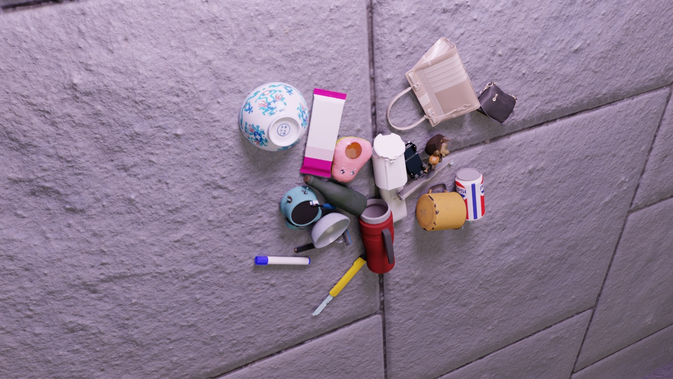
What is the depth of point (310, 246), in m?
1.200
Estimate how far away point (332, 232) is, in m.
1.140
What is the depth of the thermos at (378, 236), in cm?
122.2
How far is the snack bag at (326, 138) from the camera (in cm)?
103.1
